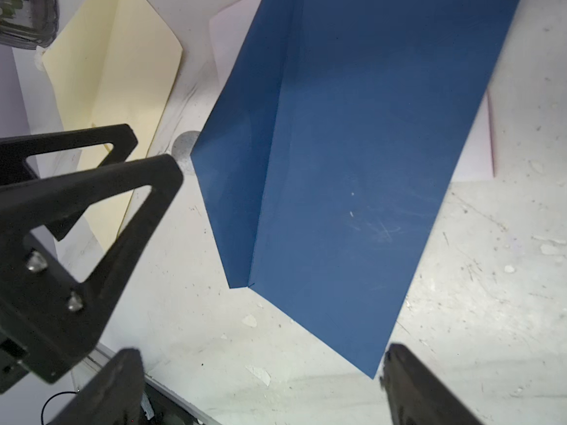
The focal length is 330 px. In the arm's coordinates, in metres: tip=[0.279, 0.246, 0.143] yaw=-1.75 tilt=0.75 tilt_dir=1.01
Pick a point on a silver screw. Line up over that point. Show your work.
Silver screw: at (37, 263)
Going straight down, the gripper lands at: (406, 234)
Offset right in the picture ~ -0.076 m
Offset up in the picture ~ 0.017 m (as if seen from straight overhead; perspective puts the point's pixel below the landing spot)
Picture right, in the arm's axes = (cos(yaw), sin(yaw)) = (cos(-1.75), sin(-1.75)) = (-0.178, -0.984)
Picture up, in the arm's axes = (-sin(yaw), cos(yaw)) = (0.984, -0.178)
Move = offset right * picture right + offset up * picture up = -0.076 * (-0.178, -0.984) + 0.017 * (0.984, -0.178) = (0.030, 0.072) m
New position = tip + move = (0.279, 0.246) + (0.030, 0.072) = (0.309, 0.318) m
Length of the move = sqrt(0.030**2 + 0.072**2) = 0.078 m
Lined up before the move (within 0.02 m)? 0.078 >= 0.02, so no
